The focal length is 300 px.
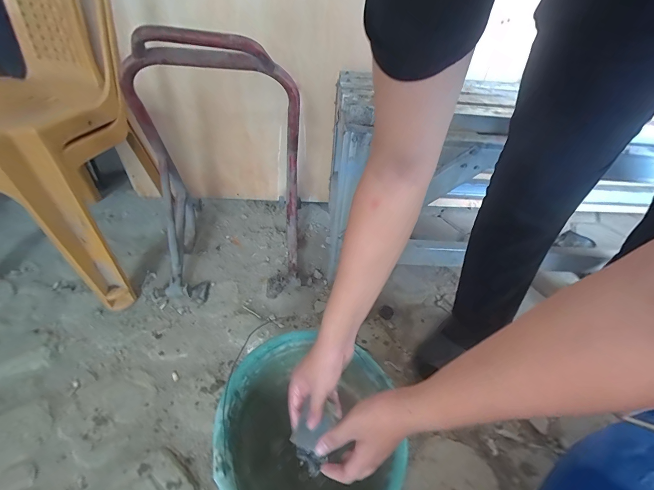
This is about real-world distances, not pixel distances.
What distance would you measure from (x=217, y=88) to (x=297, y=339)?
2.355 feet

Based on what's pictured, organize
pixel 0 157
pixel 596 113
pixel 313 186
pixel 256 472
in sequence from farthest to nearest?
pixel 313 186 > pixel 0 157 > pixel 256 472 > pixel 596 113

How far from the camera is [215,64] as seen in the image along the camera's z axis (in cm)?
55.3

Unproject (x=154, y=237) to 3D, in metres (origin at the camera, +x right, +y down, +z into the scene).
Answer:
(-0.585, -0.026, 1.002)

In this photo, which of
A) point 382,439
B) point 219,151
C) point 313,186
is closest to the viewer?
point 382,439

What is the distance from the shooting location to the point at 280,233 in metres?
1.096

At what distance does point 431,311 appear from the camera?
2.911ft

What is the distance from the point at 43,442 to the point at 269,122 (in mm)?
994

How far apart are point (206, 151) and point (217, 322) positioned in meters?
0.575

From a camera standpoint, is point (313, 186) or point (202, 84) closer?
point (202, 84)

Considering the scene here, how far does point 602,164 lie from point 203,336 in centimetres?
87.0

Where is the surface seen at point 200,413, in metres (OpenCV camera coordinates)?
(-0.271, 0.362, 0.634)

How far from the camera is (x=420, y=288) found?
93.9cm

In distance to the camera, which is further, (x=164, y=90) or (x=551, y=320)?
(x=164, y=90)

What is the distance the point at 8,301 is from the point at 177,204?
49.0 cm

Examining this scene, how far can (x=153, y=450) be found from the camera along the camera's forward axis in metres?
0.581

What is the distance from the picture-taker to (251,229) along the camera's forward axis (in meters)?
1.097

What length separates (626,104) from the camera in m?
0.401

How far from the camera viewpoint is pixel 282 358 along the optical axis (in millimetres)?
575

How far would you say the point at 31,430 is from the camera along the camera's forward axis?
1.892ft

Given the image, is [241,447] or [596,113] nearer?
[596,113]

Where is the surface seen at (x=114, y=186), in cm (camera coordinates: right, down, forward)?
(-86.7, -23.9, 120.5)

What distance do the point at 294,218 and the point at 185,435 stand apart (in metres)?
0.573
